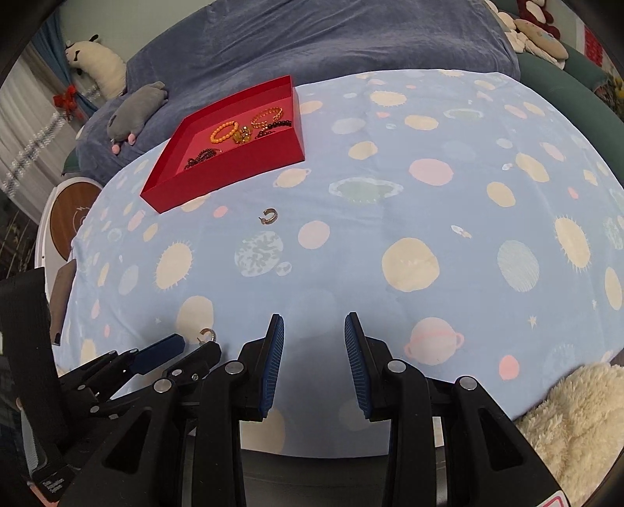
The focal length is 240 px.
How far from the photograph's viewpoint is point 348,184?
0.24 metres

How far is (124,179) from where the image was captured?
1.576ft

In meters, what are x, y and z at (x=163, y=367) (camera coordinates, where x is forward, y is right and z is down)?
(0.187, -0.147, 0.103)

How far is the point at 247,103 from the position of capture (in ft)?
1.29

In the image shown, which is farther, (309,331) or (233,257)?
(233,257)

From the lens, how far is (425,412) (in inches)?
2.13

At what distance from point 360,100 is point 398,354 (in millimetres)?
370

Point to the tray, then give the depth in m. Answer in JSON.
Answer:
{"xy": [230, 171], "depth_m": 0.275}

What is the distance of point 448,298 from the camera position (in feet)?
0.52

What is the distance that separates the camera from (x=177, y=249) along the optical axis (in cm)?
26.4

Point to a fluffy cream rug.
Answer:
(573, 425)

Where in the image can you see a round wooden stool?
(72, 218)

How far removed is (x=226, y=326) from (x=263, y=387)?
0.457 ft

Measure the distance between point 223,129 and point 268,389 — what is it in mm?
469

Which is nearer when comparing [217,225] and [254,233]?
[254,233]

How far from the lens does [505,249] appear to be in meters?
0.16

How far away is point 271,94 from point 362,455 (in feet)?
1.77

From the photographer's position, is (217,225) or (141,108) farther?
(141,108)

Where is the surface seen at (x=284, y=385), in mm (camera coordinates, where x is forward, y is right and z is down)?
(162, -21, 91)

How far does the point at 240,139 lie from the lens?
0.34 m
